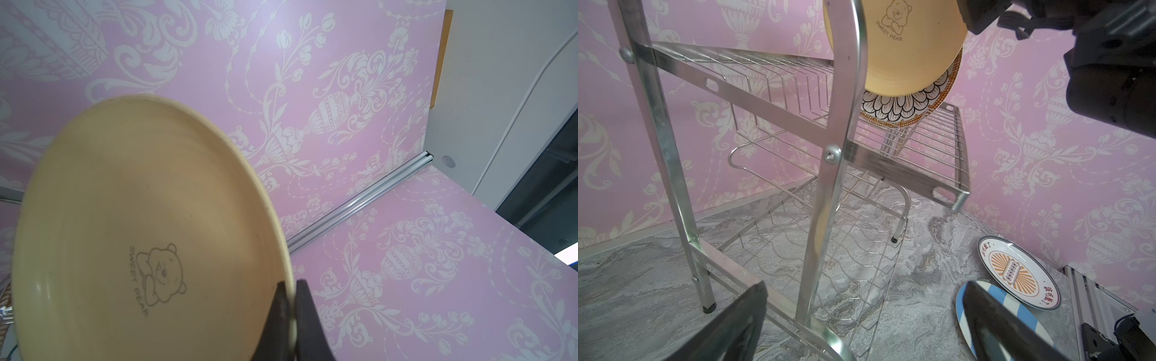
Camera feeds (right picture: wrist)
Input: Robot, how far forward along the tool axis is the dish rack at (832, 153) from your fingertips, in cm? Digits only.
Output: 3.6
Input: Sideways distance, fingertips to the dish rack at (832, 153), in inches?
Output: left: 0.6
